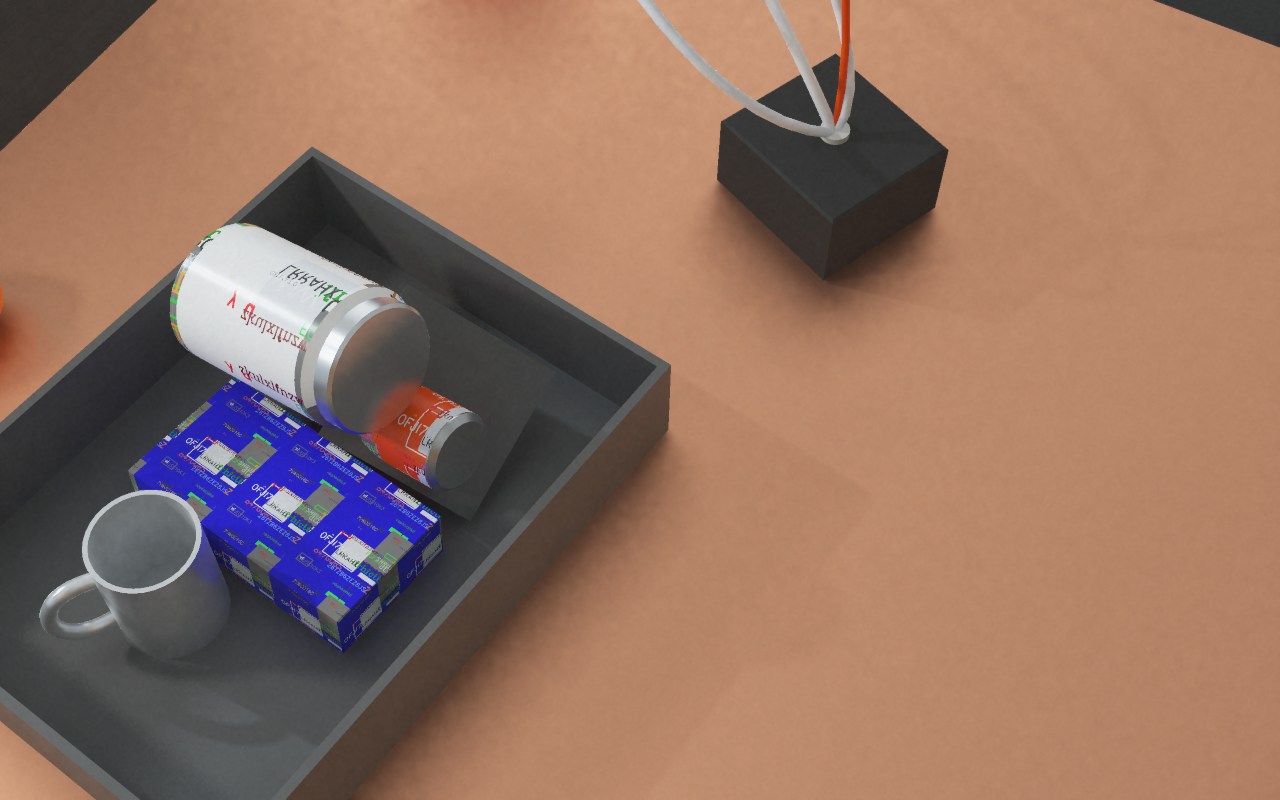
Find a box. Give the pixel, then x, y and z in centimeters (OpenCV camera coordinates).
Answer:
(294, 512), at (-20.9, 6.8, 102.7)

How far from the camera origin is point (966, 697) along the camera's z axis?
101.3 centimetres

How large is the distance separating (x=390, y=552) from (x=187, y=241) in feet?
1.060

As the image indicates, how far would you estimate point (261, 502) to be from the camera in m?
1.030

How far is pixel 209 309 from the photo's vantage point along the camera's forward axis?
1.008m

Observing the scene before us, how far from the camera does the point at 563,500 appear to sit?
101.7 centimetres

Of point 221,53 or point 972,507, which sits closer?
point 972,507

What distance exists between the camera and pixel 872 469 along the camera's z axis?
1.100 metres

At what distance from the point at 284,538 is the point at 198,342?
5.11 inches

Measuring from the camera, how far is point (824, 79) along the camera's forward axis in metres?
1.200

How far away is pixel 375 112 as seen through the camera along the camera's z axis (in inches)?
49.90

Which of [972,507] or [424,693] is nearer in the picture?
[424,693]

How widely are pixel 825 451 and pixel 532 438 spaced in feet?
0.628

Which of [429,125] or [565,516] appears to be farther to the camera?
[429,125]

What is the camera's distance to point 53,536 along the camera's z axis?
3.492ft

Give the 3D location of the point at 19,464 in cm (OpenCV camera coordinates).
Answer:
(-38.4, 4.0, 105.2)

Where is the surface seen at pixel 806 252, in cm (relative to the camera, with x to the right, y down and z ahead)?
(11.6, -10.3, 118.0)

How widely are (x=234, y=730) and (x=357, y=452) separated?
0.182m
